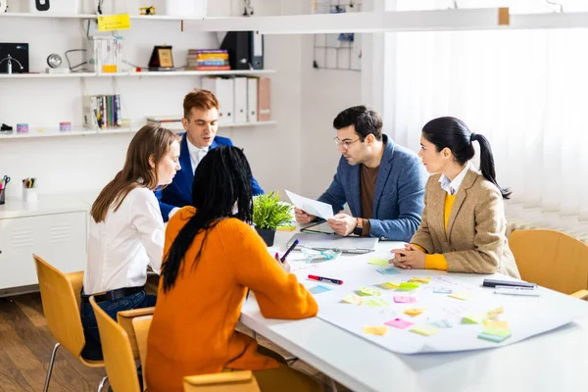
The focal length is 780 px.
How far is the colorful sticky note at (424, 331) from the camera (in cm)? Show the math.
Edges: (410, 330), (438, 330)
True span ≈ 7.9 cm
Apparent span = 438 - 410 = 28 px
Distance = focal length * true span / apparent span = 780 * 7.9 / 28 = 220.1 cm
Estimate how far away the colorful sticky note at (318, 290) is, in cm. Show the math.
Edges: (309, 291), (327, 286)
True span ≈ 6.1 cm
Apparent span = sqrt((327 - 309)^2 + (291 - 286)^2) = 19 px
Distance = focal length * true span / apparent span = 780 * 6.1 / 19 = 250.4 cm
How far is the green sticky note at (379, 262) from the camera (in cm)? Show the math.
Edges: (368, 260), (388, 263)
True span ≈ 7.4 cm
Apparent span = sqrt((388 - 368)^2 + (263 - 260)^2) = 20 px
Distance = focal length * true span / apparent span = 780 * 7.4 / 20 = 288.6 cm
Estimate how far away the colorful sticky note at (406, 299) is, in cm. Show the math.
Edges: (393, 299), (416, 299)
True span ≈ 7.3 cm
Apparent span = 416 - 393 = 23 px
Distance = focal length * true span / apparent span = 780 * 7.3 / 23 = 247.6 cm
